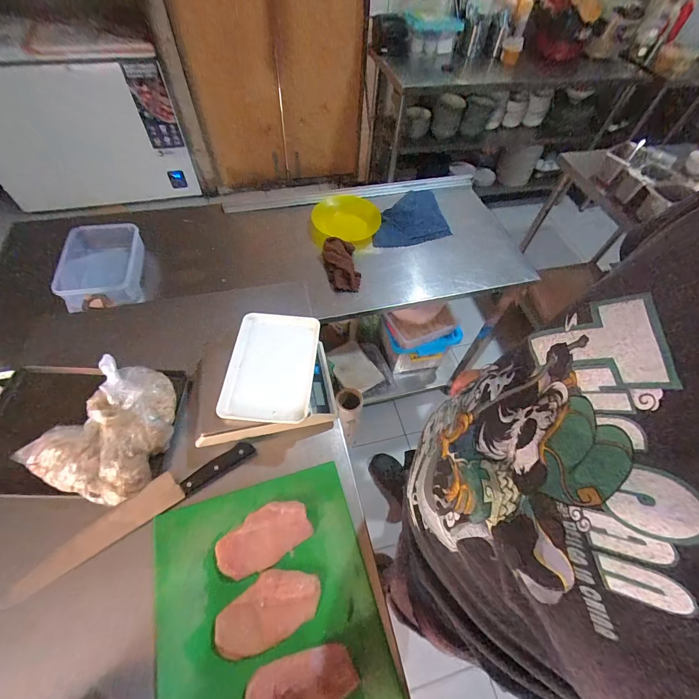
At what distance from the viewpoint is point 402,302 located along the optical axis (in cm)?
93.0

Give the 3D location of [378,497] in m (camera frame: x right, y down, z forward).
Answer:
(0.114, 0.580, 1.330)

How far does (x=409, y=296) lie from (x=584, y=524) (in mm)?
779

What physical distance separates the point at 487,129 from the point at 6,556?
2.392m

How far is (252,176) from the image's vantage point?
81.31 inches

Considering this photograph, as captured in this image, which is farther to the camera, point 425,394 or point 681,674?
point 425,394

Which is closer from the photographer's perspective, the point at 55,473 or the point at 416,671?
the point at 55,473

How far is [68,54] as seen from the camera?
157.1cm

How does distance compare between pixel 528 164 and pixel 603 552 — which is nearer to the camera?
pixel 603 552

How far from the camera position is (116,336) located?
836 mm

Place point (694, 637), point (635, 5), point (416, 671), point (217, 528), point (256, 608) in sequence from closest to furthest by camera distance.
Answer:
point (694, 637), point (256, 608), point (217, 528), point (416, 671), point (635, 5)

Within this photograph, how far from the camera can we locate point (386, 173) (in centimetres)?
167.8

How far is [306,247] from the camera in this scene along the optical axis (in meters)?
1.187

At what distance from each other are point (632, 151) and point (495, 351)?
0.862 m

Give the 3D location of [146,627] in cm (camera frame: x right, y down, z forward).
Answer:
(-30.5, 41.7, 51.1)

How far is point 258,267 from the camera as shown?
47.57 inches

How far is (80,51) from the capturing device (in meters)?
1.558

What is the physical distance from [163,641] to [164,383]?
390 mm

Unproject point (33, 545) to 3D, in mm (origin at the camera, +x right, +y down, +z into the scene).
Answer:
(-472, 293, 508)

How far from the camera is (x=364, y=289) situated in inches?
36.83

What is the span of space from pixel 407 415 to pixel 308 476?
3.278 ft

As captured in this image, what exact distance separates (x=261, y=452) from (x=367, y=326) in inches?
29.59

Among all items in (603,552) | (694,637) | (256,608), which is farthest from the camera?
(256,608)
